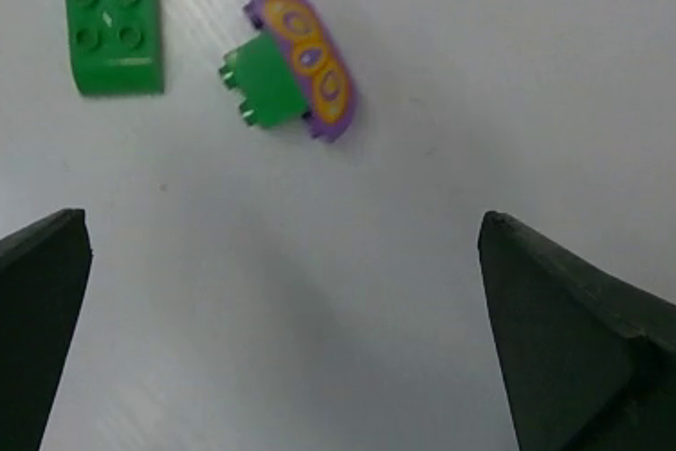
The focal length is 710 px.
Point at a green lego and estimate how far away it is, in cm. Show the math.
Pixel: (110, 9)
Edge pixels: (69, 37), (161, 31)
Apparent size = √((161 − 69)² + (37 − 31)²) = 92 px
Actual size ≈ 3.4 cm
Depth = focal length × actual size / apparent size = 710 × 3.4 / 92 = 26.2 cm
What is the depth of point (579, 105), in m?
0.30
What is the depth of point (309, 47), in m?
0.26
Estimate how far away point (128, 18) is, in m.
0.27
